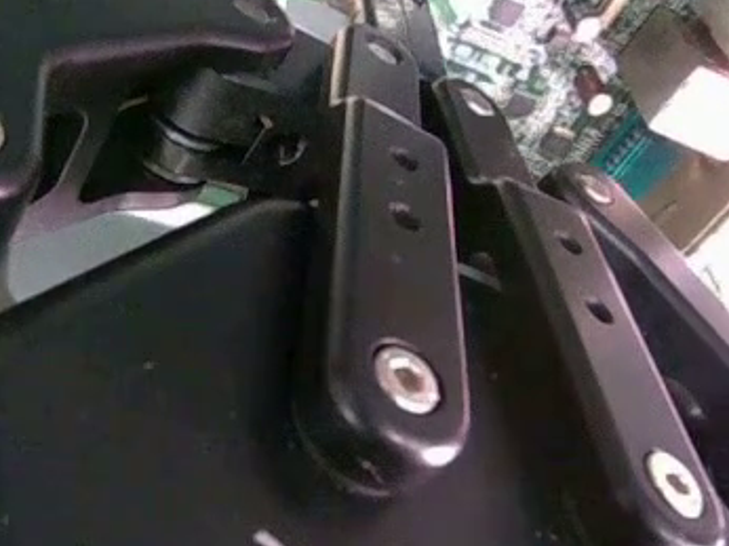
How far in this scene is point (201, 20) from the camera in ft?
0.327

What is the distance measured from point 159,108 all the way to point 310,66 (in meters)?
0.024

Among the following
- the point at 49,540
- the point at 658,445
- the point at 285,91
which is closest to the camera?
the point at 49,540

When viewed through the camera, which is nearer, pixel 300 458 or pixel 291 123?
pixel 300 458

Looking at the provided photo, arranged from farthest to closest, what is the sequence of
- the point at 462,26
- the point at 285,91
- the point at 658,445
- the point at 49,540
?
the point at 462,26
the point at 285,91
the point at 658,445
the point at 49,540

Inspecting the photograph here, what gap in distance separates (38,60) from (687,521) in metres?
0.070

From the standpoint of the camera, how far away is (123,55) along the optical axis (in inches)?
3.49

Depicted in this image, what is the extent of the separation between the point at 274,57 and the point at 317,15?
21mm

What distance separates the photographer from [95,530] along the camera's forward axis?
50mm

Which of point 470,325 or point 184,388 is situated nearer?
point 184,388

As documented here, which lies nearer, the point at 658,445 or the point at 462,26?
the point at 658,445

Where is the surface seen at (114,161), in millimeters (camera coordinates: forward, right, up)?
(101, -31, 14)

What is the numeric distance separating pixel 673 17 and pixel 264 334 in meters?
0.164

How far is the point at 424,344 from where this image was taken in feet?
0.229

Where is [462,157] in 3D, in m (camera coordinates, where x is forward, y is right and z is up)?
(0.108, 0.012, 0.015)

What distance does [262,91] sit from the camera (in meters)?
0.104

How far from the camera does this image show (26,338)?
58 millimetres

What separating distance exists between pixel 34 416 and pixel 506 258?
2.16 inches

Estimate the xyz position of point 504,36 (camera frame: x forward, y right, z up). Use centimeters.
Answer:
(20.6, 3.3, 5.7)

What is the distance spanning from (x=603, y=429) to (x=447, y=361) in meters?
0.015

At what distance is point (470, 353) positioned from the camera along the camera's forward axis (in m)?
0.083

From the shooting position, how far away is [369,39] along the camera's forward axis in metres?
0.118

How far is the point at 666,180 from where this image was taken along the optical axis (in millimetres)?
222
